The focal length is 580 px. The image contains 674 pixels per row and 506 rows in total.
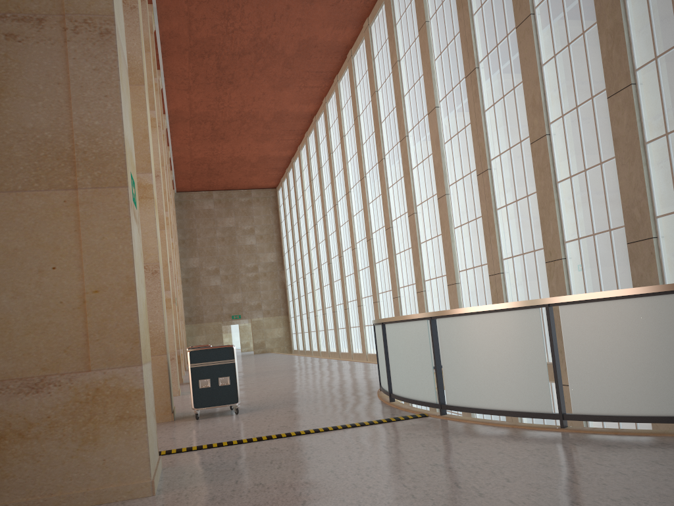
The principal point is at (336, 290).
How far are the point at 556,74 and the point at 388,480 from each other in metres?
13.6

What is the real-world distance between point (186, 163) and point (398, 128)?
28.7m

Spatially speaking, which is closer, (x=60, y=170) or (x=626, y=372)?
(x=60, y=170)

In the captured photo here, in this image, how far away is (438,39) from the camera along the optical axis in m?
22.5

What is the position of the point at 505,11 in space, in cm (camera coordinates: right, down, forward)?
(520, -860, 1794)

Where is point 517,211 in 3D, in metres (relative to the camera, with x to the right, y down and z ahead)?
(5.64, -2.49, 18.25)

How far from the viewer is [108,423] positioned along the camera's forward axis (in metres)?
6.48

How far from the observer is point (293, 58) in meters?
33.4

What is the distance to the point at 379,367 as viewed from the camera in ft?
45.8

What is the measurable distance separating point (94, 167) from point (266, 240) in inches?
2179

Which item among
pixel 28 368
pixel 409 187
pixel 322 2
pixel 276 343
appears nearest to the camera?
pixel 28 368

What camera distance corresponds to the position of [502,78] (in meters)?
18.4

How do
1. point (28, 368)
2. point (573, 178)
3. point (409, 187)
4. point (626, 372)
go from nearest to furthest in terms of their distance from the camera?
point (28, 368) < point (626, 372) < point (573, 178) < point (409, 187)

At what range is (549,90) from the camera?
53.1ft

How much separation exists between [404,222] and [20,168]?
22.2 meters

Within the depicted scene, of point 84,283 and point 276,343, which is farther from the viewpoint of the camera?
point 276,343

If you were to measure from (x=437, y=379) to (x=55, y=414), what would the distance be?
5897 mm

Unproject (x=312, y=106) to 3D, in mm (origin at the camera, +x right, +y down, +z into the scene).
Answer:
(-1728, -12926, 40777)

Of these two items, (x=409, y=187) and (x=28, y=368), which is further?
(x=409, y=187)

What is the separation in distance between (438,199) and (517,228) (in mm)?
5578

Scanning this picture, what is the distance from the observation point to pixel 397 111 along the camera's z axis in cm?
2683

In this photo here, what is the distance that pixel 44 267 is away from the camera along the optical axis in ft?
21.3

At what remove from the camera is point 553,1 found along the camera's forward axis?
51.6ft
